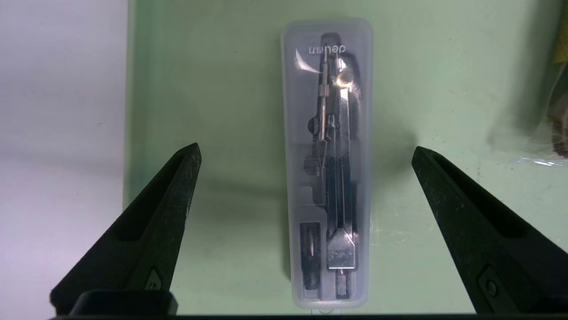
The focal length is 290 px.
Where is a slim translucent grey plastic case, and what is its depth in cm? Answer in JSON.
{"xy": [326, 46], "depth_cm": 11.9}
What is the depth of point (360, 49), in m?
0.122
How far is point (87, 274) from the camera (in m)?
0.064
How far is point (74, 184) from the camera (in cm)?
13.9
